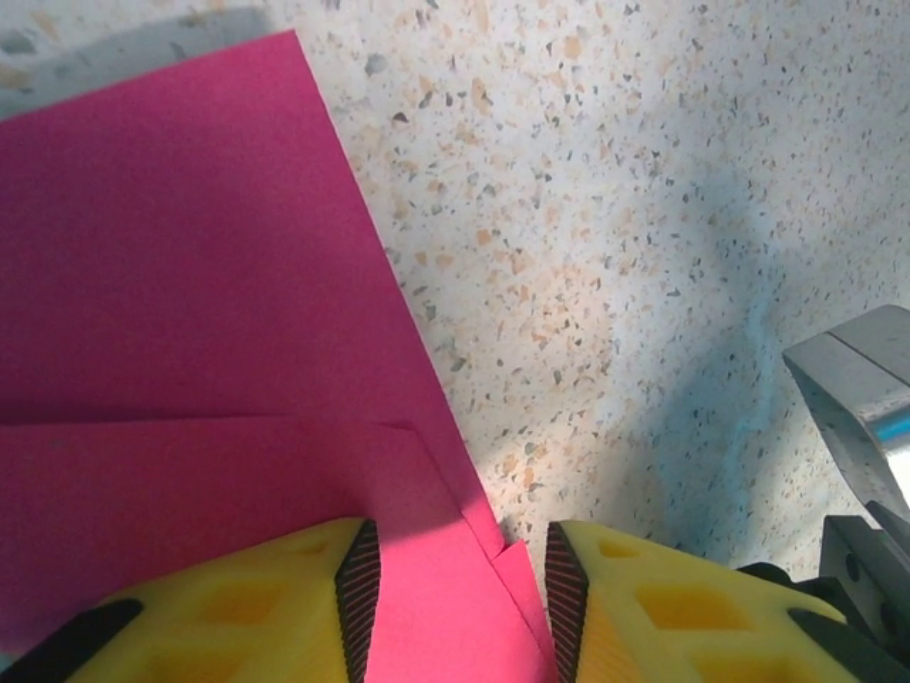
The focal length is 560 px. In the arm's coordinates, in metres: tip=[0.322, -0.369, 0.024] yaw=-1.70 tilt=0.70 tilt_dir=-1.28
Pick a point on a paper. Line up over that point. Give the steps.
Paper: pixel (186, 283)
Where the gripper would land: (430, 520)
Offset right in the picture ≈ -0.036 m
Offset up in the picture ≈ 0.045 m
Picture right, in the arm's axes = (cos(yaw), sin(yaw)) = (cos(-1.70), sin(-1.70)) = (-0.129, -0.992)
Picture up, in the arm's axes = (-sin(yaw), cos(yaw)) = (0.992, -0.129)
Move = offset right × picture right + offset up × picture up = -0.036 × (-0.129, -0.992) + 0.045 × (0.992, -0.129) = (0.049, 0.030) m
Goal = tip + move = (0.322, -0.369) + (0.049, 0.030) = (0.371, -0.339) m
Length of the move = √(0.049² + 0.030²) = 0.057 m
Lined up already (within 0.02 m)? 0.057 ≥ 0.02, so no
